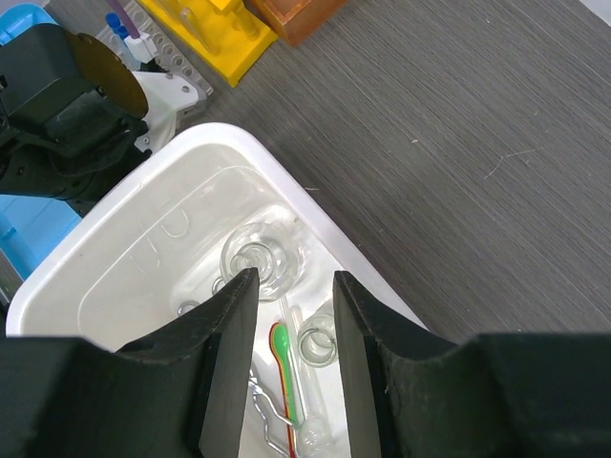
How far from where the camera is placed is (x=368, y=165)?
40.3cm

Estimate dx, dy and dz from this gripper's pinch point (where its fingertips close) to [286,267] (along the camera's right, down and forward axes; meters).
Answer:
(-0.011, 0.015, 0.213)

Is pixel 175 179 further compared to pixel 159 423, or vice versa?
pixel 175 179

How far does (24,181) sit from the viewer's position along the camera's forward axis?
0.238m

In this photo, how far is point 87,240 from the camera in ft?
0.861

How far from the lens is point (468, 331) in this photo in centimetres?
37.4

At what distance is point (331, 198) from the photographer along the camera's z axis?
0.408 meters

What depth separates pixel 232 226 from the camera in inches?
16.00

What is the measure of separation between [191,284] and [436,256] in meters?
0.271

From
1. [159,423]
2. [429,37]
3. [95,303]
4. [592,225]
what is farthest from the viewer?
[429,37]

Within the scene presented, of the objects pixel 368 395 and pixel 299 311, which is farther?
pixel 299 311

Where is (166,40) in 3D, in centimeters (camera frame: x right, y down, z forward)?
(-15.3, -22.0, 42.4)

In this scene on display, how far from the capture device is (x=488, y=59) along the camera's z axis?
38.7cm

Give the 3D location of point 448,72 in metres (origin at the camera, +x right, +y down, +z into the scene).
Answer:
(0.156, -0.170, 0.393)

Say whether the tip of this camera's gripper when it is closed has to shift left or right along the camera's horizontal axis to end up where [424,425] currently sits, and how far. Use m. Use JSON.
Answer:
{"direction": "right", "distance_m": 0.019}

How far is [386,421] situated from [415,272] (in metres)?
0.339

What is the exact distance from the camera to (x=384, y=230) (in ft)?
1.297

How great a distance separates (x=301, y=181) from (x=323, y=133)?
0.059 m

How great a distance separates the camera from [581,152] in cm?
36.5

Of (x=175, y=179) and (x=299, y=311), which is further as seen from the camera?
(x=299, y=311)

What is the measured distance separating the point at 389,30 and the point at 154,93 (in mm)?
263

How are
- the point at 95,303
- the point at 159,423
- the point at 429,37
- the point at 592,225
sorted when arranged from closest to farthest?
1. the point at 159,423
2. the point at 95,303
3. the point at 592,225
4. the point at 429,37

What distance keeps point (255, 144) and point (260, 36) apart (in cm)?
24.5

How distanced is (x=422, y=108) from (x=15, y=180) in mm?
363

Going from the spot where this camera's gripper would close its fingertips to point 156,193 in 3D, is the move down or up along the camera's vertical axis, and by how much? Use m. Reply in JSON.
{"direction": "up", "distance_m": 0.047}

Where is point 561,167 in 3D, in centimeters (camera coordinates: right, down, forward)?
(25.9, -6.5, 36.7)

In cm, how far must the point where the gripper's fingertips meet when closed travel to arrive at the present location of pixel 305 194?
9.2
